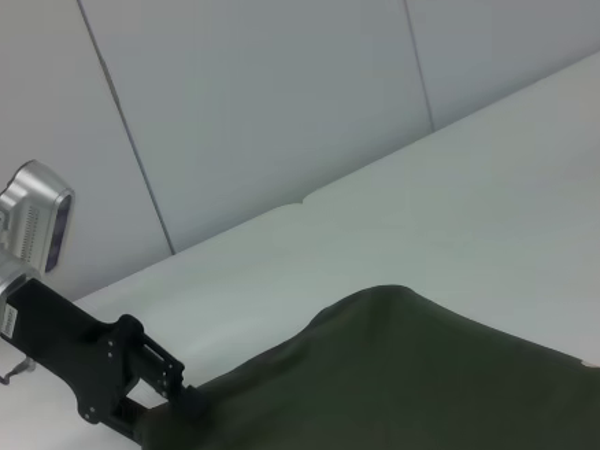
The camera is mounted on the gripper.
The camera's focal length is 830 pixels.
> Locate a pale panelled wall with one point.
(247,67)
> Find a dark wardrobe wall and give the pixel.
The camera can't see the dark wardrobe wall from here.
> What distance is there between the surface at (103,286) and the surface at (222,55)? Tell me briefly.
approx 294 millimeters
